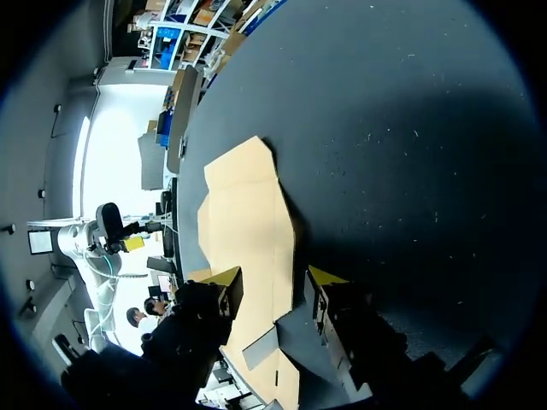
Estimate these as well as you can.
(1) Give the range difference of pixel [167, 275] relative to pixel [391, 107]. In inches, please.
Solution: about 99 inches
(2) Which is closer: pixel [180, 178], pixel [232, 94]?
Solution: pixel [232, 94]
(3) How far into the scene is pixel [156, 237], counting from the camera? In inches, please.
Solution: about 105 inches
(4) Find which of pixel [405, 315] and pixel [201, 186] lies farther from the camera.
Solution: pixel [201, 186]
